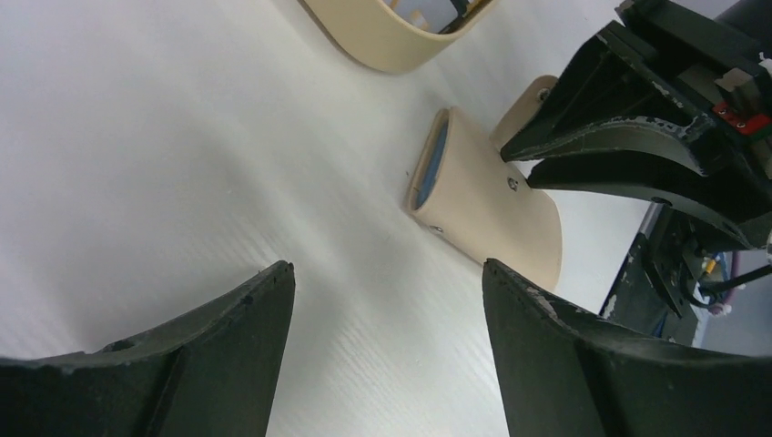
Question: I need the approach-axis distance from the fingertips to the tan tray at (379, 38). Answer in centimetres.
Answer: 9.4 cm

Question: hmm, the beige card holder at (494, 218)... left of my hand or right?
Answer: Right

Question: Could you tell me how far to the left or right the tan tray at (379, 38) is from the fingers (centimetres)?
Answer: Left by 0.3 cm

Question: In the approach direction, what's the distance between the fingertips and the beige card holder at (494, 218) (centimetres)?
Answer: 5.5 cm

